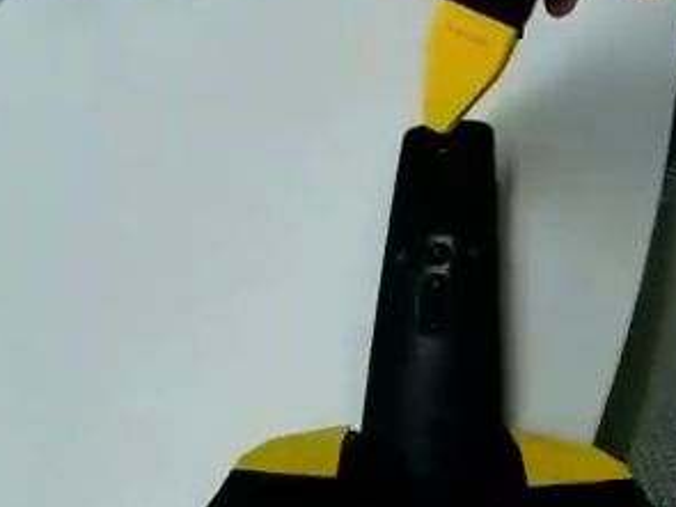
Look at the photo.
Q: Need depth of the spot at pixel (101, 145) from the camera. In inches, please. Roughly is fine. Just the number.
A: 10
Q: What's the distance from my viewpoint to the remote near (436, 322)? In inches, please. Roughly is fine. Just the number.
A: 5
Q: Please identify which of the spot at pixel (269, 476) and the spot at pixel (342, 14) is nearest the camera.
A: spot at pixel (269, 476)
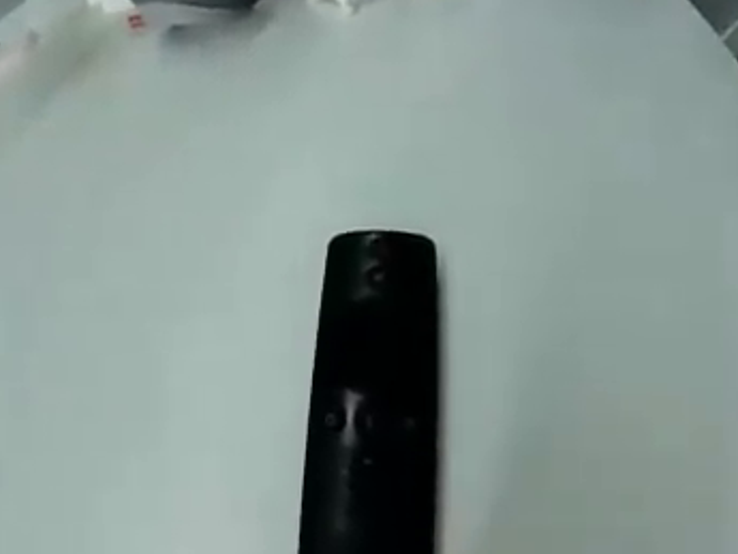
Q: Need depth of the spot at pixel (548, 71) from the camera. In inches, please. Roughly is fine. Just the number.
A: 9
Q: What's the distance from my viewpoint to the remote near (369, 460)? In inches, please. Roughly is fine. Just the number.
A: 4
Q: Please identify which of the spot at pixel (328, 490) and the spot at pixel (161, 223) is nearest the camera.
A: spot at pixel (328, 490)
